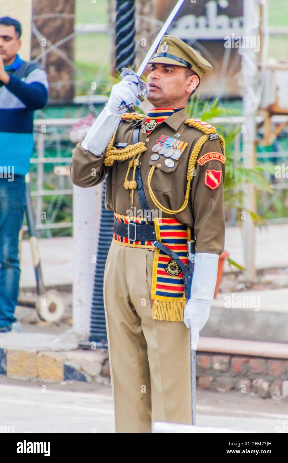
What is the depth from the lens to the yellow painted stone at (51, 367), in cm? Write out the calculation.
Edge pixels: (50, 352), (50, 382)
Real size parallel to the image plane ≈ 20.8 cm
Size in pixels = 382 - 352 = 30 px
Focal length ≈ 1470 px
Depth = focal length · real size / size in pixels = 1470 · 20.8 / 30 = 1019.2 cm
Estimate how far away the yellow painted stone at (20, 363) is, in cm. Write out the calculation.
Edge pixels: (6, 364), (36, 364)
Real size parallel to the image plane ≈ 21.9 cm
Size in pixels = 36 - 6 = 30 px
Depth = focal length · real size / size in pixels = 1470 · 21.9 / 30 = 1073.1 cm
